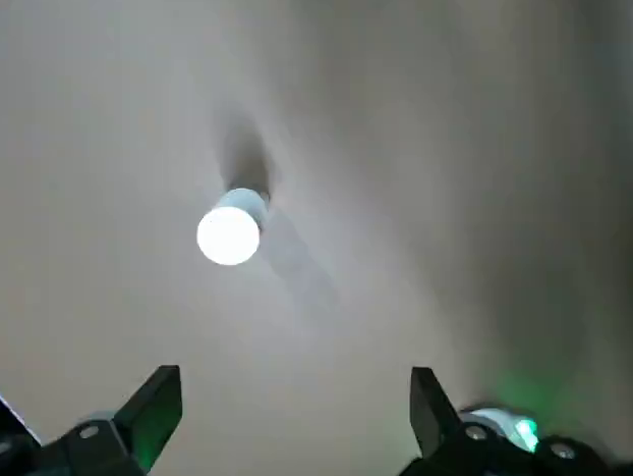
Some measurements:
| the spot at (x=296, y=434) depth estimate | 66.7 centimetres |
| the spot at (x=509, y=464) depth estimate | 9.1 centimetres |
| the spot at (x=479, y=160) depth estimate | 55.6 centimetres |
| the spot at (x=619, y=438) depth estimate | 71.4 centimetres |
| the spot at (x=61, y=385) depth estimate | 61.1 centimetres |
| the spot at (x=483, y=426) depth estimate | 9.8 centimetres |
